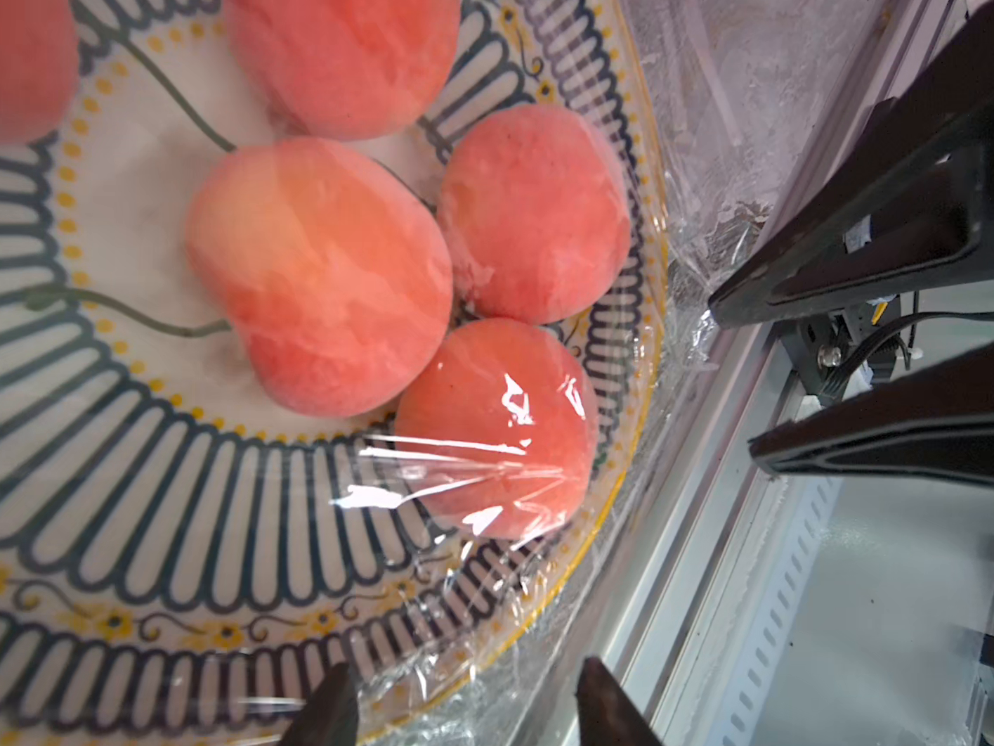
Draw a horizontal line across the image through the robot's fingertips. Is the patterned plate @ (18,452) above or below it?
The patterned plate @ (18,452) appears above the robot's fingertips in the image.
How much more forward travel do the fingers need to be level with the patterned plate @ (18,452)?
1.3 cm ahead.
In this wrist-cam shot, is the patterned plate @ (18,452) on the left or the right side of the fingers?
That's left.
